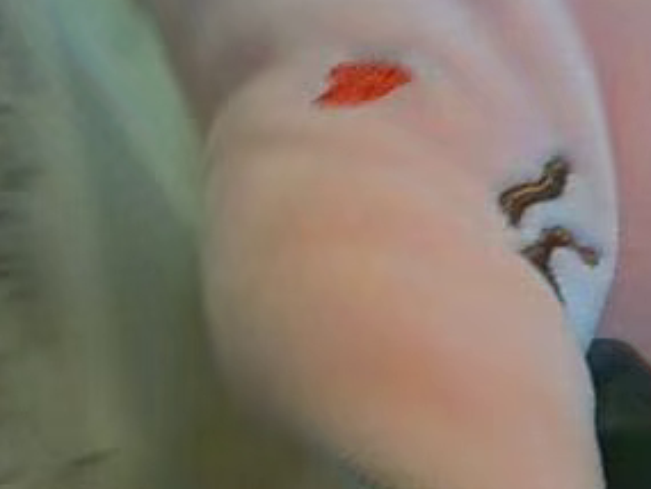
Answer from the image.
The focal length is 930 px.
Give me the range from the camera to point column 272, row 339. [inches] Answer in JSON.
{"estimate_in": 2.8}
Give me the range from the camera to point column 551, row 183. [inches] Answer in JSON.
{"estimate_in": 3.6}
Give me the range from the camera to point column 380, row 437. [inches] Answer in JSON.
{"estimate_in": 2.5}
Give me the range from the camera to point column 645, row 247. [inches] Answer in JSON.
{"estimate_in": 3.9}
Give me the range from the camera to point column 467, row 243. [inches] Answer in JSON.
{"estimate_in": 3.0}
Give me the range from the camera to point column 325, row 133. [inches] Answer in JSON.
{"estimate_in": 3.5}
